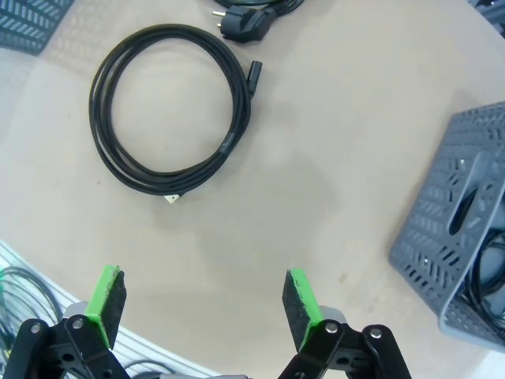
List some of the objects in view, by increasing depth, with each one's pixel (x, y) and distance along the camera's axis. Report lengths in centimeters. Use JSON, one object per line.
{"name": "gray plastic basket", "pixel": [435, 262], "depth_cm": 20.7}
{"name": "black power plug cable", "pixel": [242, 21], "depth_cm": 22.5}
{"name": "black power plug cable", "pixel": [475, 291], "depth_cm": 24.5}
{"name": "coiled black cable", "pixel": [122, 166], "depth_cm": 26.4}
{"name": "black power plug cable", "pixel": [25, 274], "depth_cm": 41.6}

